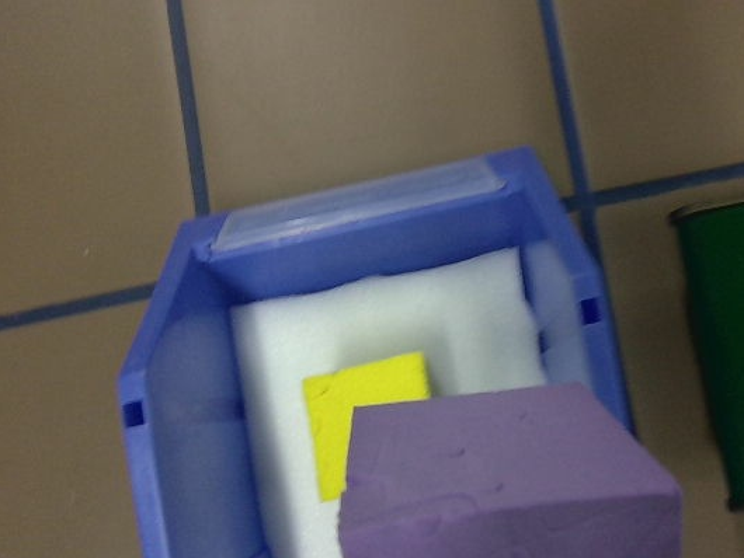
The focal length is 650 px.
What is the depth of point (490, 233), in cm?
36.6
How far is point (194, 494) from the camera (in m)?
0.295
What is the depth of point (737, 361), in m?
0.331
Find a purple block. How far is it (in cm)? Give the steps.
Pixel: (508, 520)
Edge pixels: (340, 527), (681, 527)
Size in pixels = 681 - 340 = 341 px
Actual size ≈ 5.8 cm
Depth = focal length × actual size / size in pixels = 650 × 5.8 / 341 = 11.1 cm
